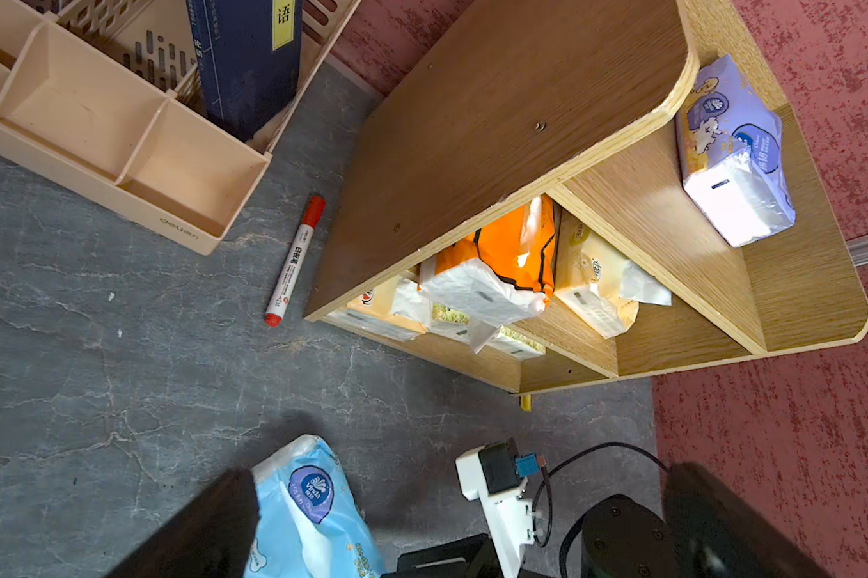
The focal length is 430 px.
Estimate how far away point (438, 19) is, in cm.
55.7
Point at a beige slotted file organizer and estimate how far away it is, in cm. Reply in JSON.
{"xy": [4, 71], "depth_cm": 29.8}
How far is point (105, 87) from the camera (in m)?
0.34
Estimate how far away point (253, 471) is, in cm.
34.7
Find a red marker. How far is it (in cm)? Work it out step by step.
Location: (315, 207)
Opposite edges: (269, 325), (319, 196)
Size in the image = √((319 − 269)² + (325 − 196)²) = 138 px
Actual size ≈ 14.5 cm
Distance = focal length × actual size / size in the image = 430 × 14.5 / 138 = 45.2 cm
